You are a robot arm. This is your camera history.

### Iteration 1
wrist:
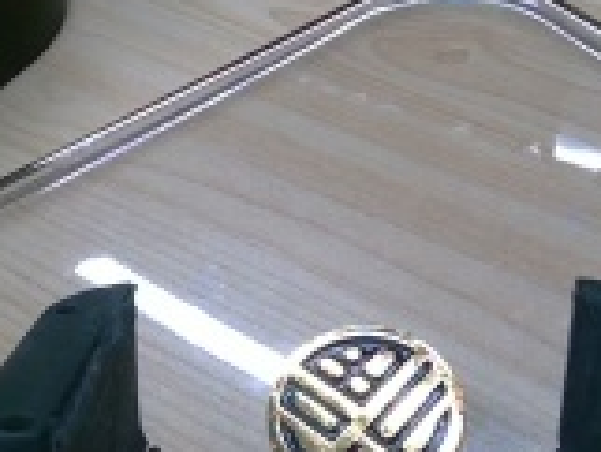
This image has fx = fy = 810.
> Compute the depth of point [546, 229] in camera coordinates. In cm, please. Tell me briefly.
The distance between the lens and point [546, 229] is 19.1cm.

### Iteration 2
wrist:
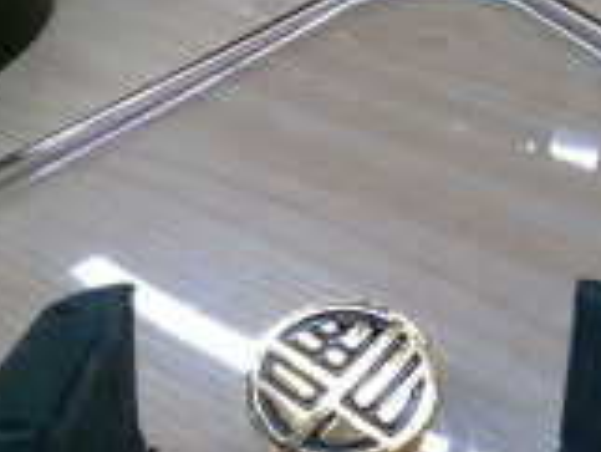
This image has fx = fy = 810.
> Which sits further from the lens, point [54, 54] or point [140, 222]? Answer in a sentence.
Comparing how far point [140, 222] and point [54, 54] are from the camera, the farther is point [54, 54].
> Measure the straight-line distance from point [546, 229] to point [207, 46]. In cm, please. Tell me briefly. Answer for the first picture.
The distance of point [546, 229] from point [207, 46] is about 12.1cm.
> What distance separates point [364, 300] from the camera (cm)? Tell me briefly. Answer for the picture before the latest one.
Point [364, 300] lies at roughly 18.4cm from the camera.
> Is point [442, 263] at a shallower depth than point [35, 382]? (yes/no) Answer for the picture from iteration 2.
no
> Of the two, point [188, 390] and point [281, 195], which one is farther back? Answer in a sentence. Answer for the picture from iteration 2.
Between point [281, 195] and point [188, 390], the one that lies farther from the camera is point [281, 195].
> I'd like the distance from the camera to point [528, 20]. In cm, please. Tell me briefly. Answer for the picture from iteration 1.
The range from the camera to point [528, 20] is 24.2cm.
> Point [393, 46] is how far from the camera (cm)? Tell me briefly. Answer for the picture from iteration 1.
The photo places point [393, 46] at a depth of 24.2cm.
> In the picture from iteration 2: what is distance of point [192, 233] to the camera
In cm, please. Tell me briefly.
The camera is separated from point [192, 233] by 20.4cm.
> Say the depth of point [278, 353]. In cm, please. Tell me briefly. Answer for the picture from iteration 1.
Point [278, 353] sits 17.8cm from the camera.
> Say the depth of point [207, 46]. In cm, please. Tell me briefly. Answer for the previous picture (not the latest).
Looking through the camera, point [207, 46] is about 25.5cm away.
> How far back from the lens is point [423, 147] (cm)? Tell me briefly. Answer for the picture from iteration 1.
The distance between the lens and point [423, 147] is 21.4cm.
